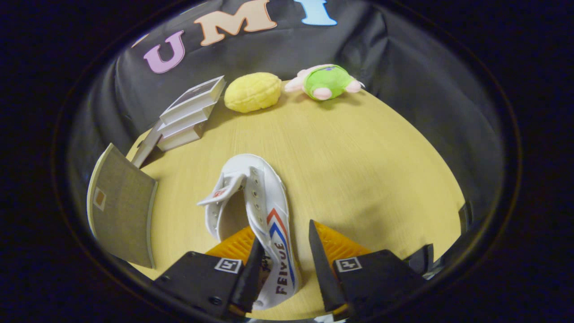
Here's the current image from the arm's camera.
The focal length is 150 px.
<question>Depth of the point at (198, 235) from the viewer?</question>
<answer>17.1 centimetres</answer>
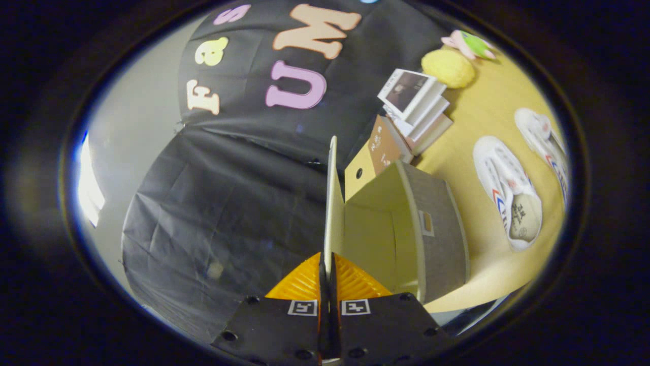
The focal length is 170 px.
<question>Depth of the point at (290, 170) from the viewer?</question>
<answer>102.7 centimetres</answer>
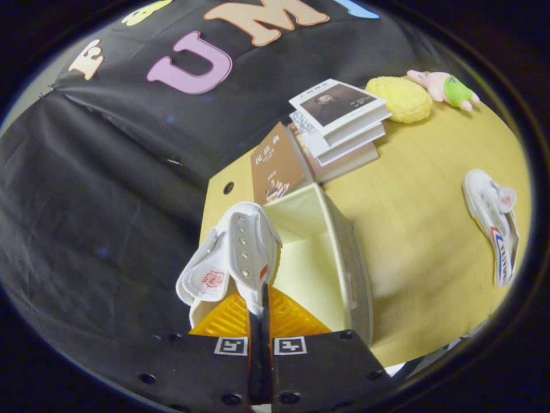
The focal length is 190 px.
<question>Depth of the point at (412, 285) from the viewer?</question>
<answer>20.7 centimetres</answer>
